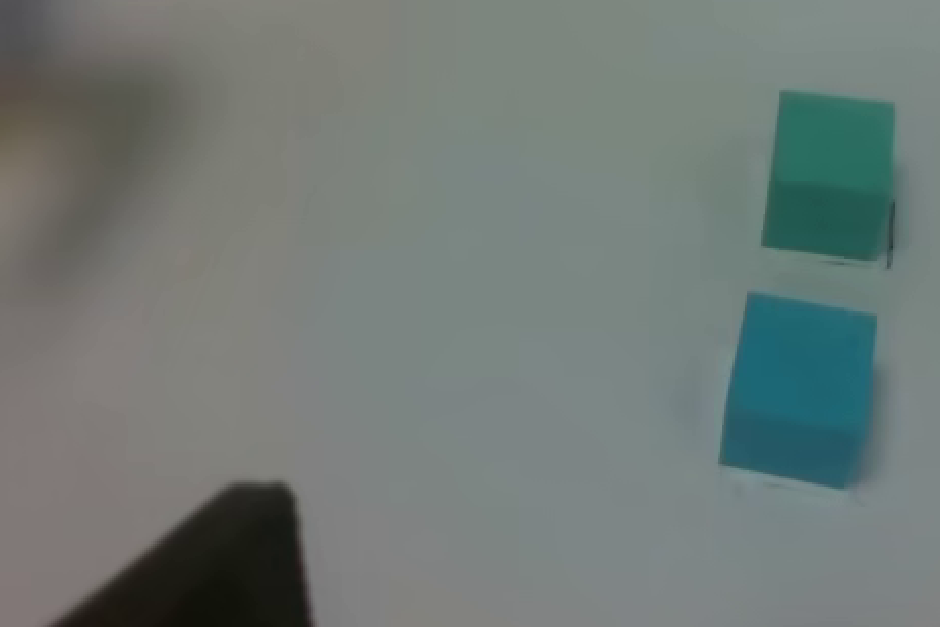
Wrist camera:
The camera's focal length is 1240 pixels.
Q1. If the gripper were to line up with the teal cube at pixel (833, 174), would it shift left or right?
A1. right

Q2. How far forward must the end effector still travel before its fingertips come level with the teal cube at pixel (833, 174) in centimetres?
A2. 28.1 centimeters

